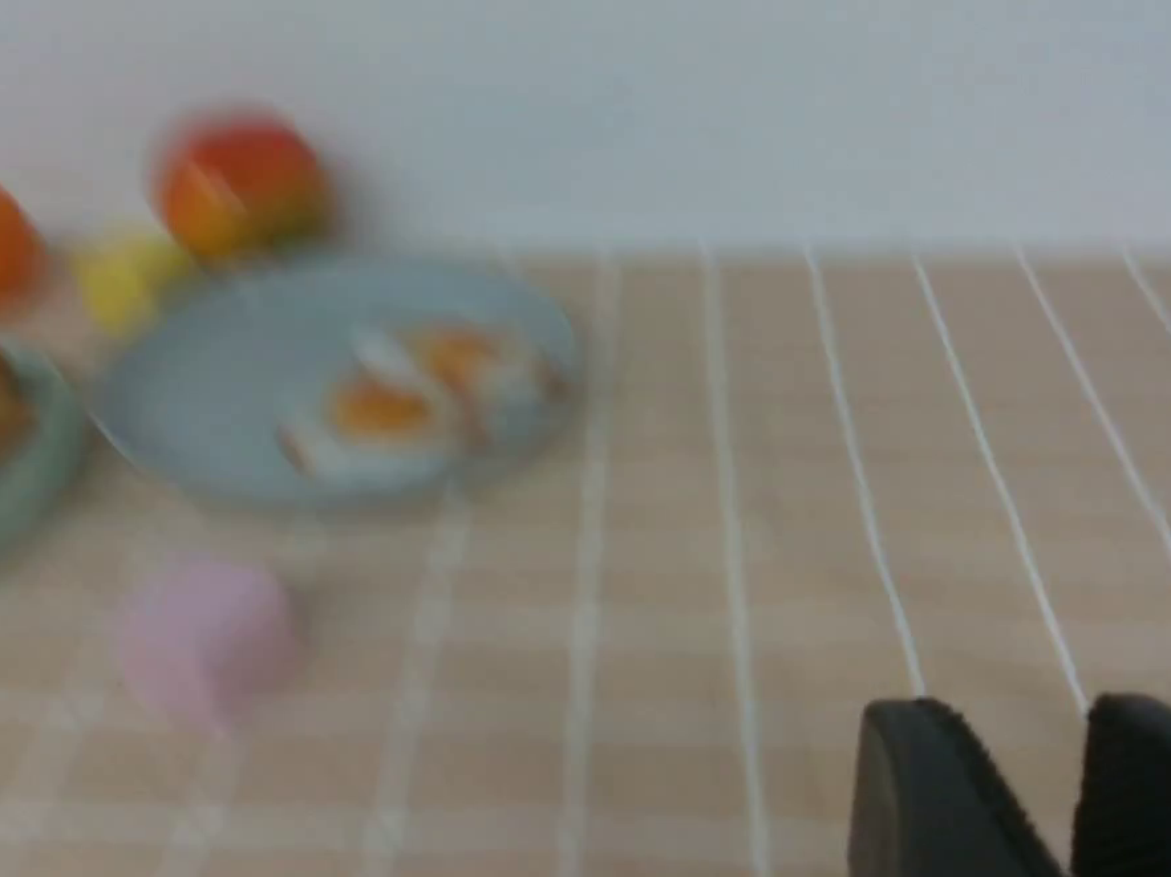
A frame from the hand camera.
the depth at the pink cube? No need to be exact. 0.35 metres
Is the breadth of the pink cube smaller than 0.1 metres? yes
